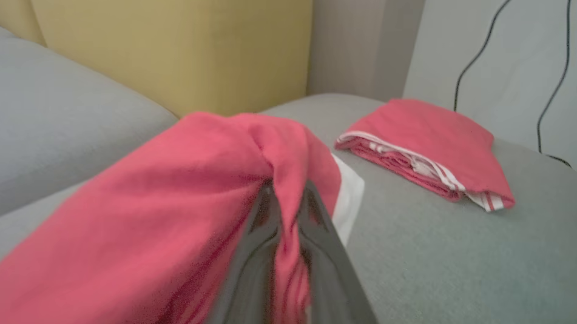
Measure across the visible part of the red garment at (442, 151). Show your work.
Real size ≈ 17.9 cm
Edges: (366, 116), (506, 181)
Apparent size = sqrt((506 - 366)^2 + (181 - 116)^2) = 154 px
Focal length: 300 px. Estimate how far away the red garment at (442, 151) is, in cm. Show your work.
Distance from the camera = focal length * real size / apparent size = 300 * 17.9 / 154 = 34.9 cm
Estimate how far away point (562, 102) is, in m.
0.653
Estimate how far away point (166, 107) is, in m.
0.663
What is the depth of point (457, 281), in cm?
23.1
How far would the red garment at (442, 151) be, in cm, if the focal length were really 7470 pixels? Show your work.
Distance from the camera = focal length * real size / apparent size = 7470 * 17.9 / 154 = 868.3 cm
